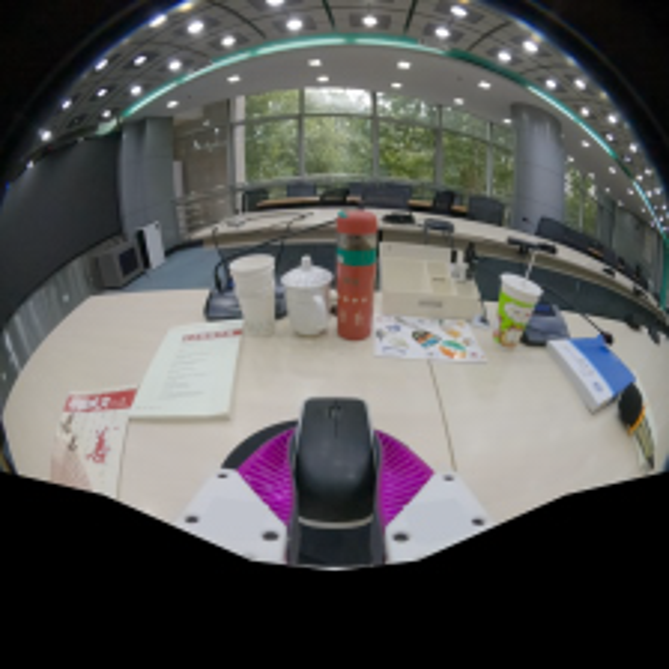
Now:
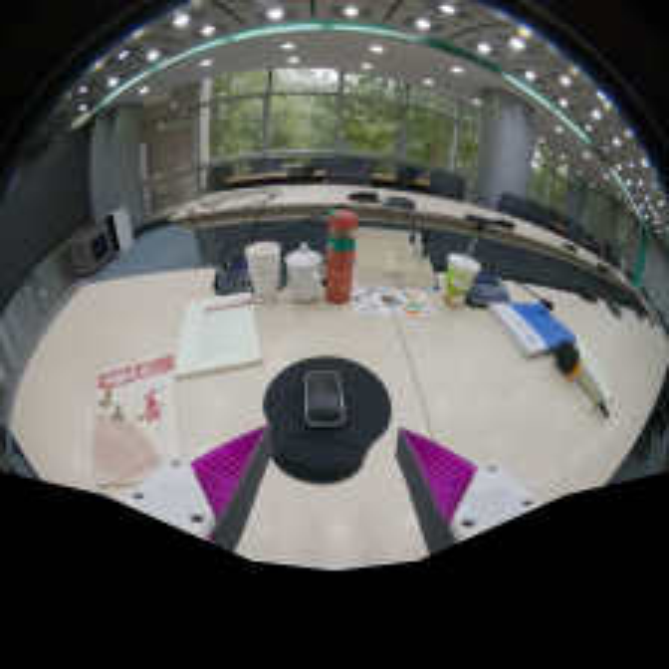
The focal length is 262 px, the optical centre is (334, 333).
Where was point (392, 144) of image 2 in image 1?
[429, 173]
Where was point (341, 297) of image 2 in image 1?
[358, 330]
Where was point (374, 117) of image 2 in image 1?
[410, 145]
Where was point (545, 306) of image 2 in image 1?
[605, 340]
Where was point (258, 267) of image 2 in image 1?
[245, 286]
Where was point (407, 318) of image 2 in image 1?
[446, 362]
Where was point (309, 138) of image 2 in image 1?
[348, 167]
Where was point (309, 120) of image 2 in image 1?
[347, 148]
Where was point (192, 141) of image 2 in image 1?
[226, 162]
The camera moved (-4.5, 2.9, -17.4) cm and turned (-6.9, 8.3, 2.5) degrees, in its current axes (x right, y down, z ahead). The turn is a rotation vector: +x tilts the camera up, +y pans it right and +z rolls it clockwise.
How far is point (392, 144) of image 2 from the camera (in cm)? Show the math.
In image 1: (429, 173)
Lens distortion: too large to triangulate
Estimated depth ≈ 404.3 cm
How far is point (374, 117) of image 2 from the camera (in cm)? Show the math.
In image 1: (410, 145)
Lens distortion: too large to triangulate
Estimated depth ≈ 363.1 cm
